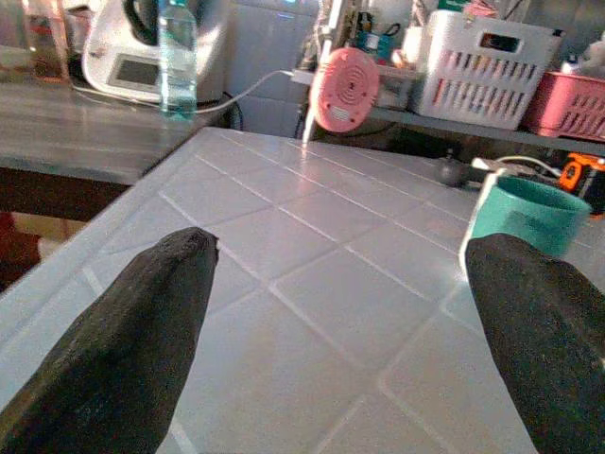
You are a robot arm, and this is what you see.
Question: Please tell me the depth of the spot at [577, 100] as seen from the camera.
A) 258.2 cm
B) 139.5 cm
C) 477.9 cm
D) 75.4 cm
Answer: D) 75.4 cm

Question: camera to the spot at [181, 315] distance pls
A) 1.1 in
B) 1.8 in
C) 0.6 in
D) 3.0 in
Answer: D) 3.0 in

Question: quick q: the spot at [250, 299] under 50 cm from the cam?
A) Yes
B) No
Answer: A) Yes

